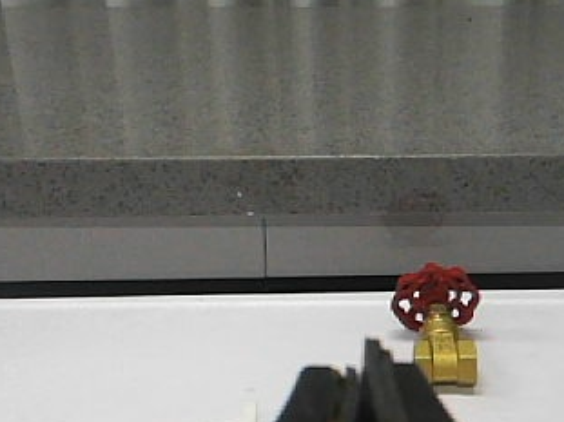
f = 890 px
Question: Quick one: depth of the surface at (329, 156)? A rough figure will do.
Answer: About 56 centimetres

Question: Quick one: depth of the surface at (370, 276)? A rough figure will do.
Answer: About 61 centimetres

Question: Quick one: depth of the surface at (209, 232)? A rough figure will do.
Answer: About 60 centimetres

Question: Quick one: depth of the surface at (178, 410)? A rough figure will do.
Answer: About 48 centimetres

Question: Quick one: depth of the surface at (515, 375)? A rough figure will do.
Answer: About 49 centimetres

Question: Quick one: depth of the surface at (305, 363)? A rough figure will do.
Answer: About 52 centimetres

